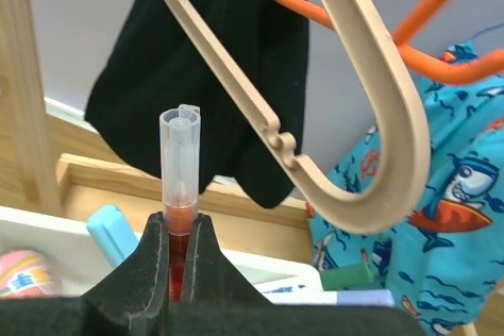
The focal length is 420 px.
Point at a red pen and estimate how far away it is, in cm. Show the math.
Pixel: (180, 124)
Edge pixels: (163, 202), (197, 202)
Size in pixels = 197 - 163 = 34 px
Actual size ≈ 1.0 cm
Distance = focal length · actual size / size in pixels = 420 · 1.0 / 34 = 12.4 cm
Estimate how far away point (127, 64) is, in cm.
34.0
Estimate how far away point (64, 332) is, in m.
0.035
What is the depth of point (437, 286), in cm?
34.0
